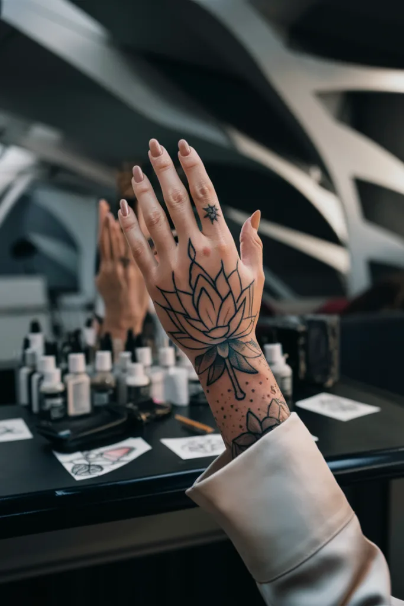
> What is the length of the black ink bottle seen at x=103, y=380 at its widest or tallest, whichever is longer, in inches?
roughly 3.5 inches
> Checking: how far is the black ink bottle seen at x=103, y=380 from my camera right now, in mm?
roughly 1227 millimeters
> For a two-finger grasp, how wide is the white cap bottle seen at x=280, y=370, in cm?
roughly 3.2 centimeters
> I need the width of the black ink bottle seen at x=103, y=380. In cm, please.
roughly 3.8 centimeters
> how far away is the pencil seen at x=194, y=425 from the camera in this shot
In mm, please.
roughly 1120 millimeters
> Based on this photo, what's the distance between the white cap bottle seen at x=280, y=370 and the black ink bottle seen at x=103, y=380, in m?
roughly 0.296 meters
